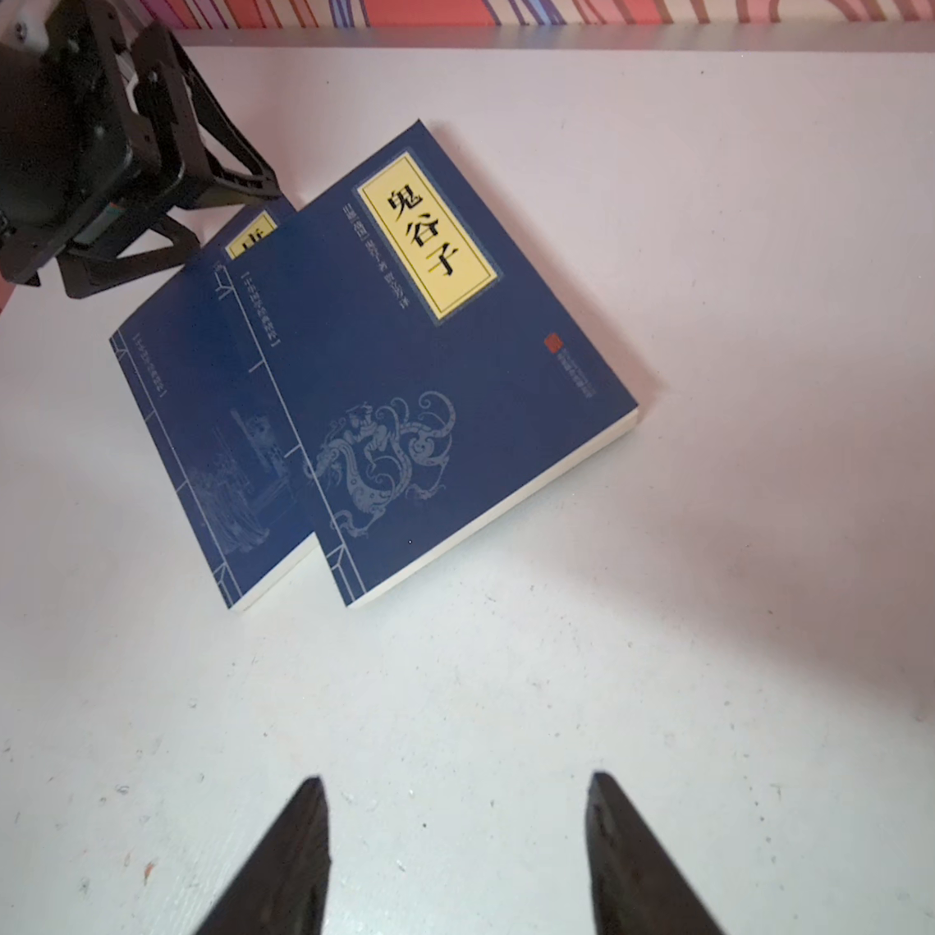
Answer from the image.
Query: Which sideways direction, as seen in the image, moves the gripper away from the navy book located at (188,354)?
Result: Right
Query: Direction check: does moving the yellow title label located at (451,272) to the navy book mean going left or right in the image?
Result: Left
Query: Would advancing the gripper 0.4 meters along its pointing direction carry the fingertips beyond the point level with the yellow title label? (Y/N)
Result: Y
